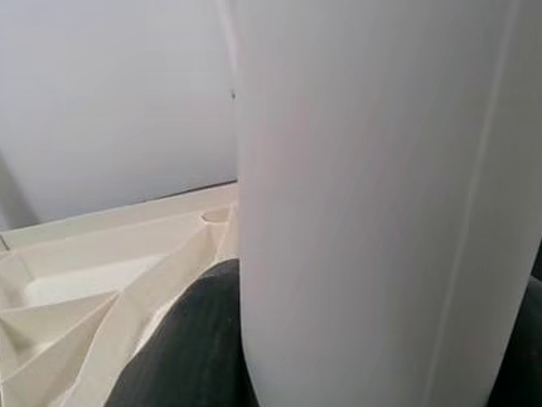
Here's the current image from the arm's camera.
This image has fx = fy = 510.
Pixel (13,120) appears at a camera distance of twenty-two inches.
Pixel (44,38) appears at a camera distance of twenty-one inches.
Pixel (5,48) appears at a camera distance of twenty-one inches.
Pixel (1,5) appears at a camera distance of twenty-one inches.
